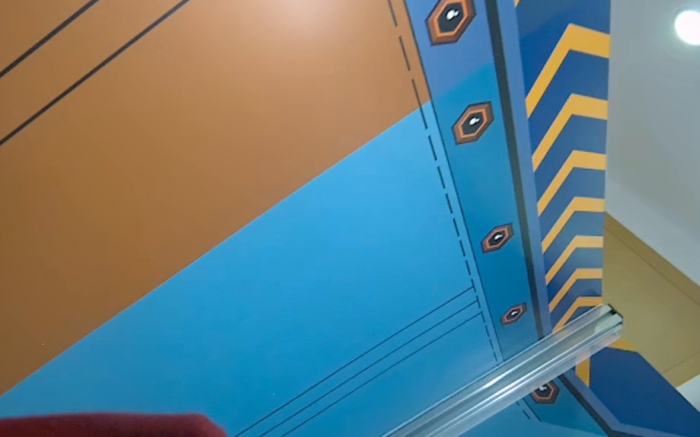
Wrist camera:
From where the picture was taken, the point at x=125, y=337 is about 50 centimeters away.
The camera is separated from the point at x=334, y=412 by 79 centimeters.
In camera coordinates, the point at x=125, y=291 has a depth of 46 centimeters.
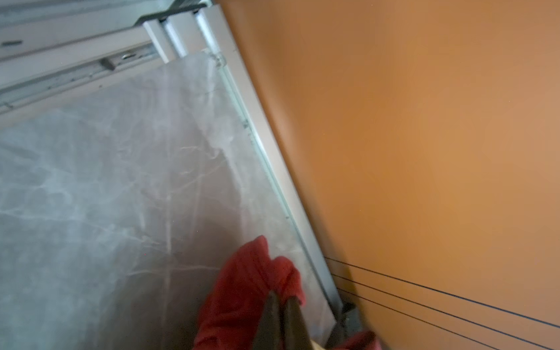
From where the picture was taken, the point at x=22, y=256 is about 10 centimeters away.
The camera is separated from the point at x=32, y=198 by 10 centimeters.
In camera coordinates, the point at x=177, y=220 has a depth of 15 centimeters.
